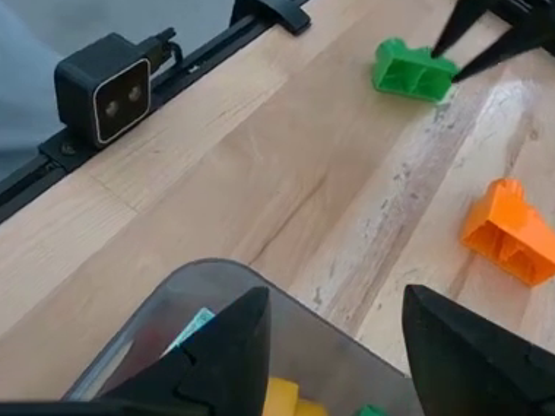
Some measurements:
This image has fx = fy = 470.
The off-center distance of the green brick at pixel [408, 69] from the gripper centerline is 8.5 centimetres to the right.
In the pointing direction, the distance still to close between the jaws and the green brick at pixel [408, 69] is 30.7 centimetres.
